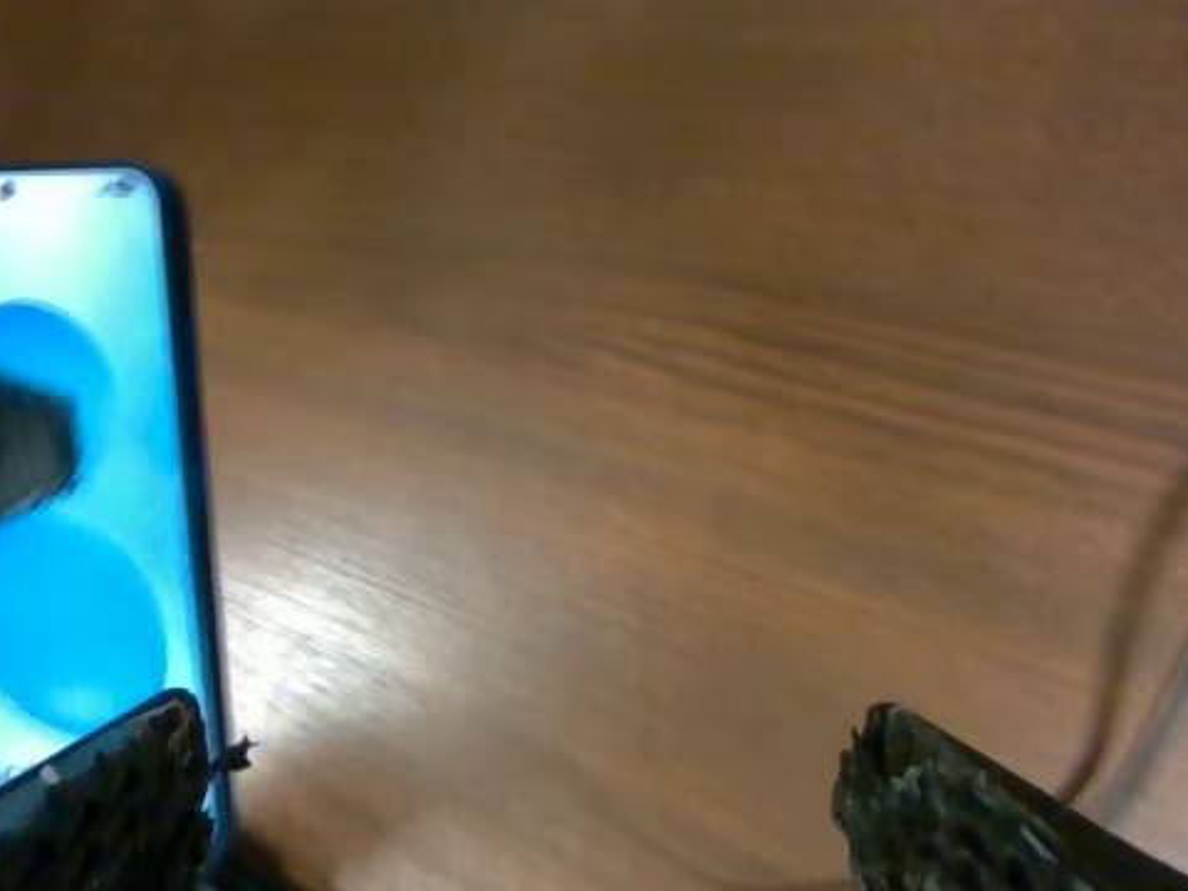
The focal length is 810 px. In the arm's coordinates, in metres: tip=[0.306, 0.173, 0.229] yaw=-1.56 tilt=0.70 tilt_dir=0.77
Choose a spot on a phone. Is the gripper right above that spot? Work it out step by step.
Phone: pixel (30, 258)
Spot straight below the gripper: (859, 570)
Offset right in the picture ≈ -0.125 m
Offset up in the picture ≈ 0.077 m
Picture right, in the arm's axes = (cos(yaw), sin(yaw)) = (cos(-1.56), sin(-1.56)) = (0.011, -1.000)
Picture up, in the arm's axes = (-sin(yaw), cos(yaw)) = (1.000, 0.011)
Move = offset right × picture right + offset up × picture up = -0.125 × (0.011, -1.000) + 0.077 × (1.000, 0.011) = (0.076, 0.126) m
Goal = tip + move = (0.306, 0.173) + (0.076, 0.126) = (0.382, 0.299) m
Distance to move = √(0.076² + 0.126²) = 0.147 m
Lined up (within 0.02 m)? 0.147 ≥ 0.02, so no
